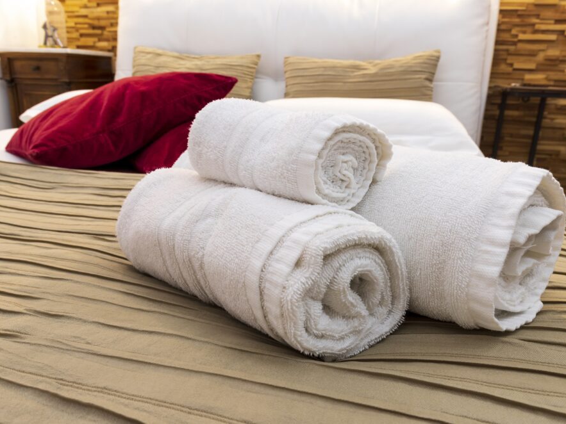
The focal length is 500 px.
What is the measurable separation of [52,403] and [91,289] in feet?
0.79

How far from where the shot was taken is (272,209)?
54cm

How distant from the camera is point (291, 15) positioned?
80.1 inches

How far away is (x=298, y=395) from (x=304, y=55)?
177 cm

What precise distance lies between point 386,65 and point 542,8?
0.82m

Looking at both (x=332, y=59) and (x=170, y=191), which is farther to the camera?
(x=332, y=59)

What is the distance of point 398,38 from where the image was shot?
1.94 meters

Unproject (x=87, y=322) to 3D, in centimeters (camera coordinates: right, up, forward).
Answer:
(-22, -12, 56)

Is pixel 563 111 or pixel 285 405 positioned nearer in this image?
pixel 285 405

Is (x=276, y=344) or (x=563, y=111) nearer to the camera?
(x=276, y=344)

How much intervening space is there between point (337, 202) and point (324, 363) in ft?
0.61

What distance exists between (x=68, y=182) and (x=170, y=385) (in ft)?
2.91

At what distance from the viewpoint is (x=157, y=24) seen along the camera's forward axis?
7.16 feet

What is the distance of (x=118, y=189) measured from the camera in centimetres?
113

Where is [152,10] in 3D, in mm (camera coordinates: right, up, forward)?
(-577, 888, 2193)

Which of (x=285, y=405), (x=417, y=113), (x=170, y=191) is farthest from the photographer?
(x=417, y=113)

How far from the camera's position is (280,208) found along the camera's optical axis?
1.78 ft

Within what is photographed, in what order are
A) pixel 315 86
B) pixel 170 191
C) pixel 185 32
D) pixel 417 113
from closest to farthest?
pixel 170 191
pixel 417 113
pixel 315 86
pixel 185 32

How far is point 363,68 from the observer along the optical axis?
1.79 metres

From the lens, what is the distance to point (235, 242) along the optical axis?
0.52 metres

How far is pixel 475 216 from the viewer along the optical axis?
0.54 metres

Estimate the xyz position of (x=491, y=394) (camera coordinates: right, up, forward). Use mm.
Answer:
(182, -160, 445)

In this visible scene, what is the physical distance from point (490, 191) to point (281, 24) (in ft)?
5.55
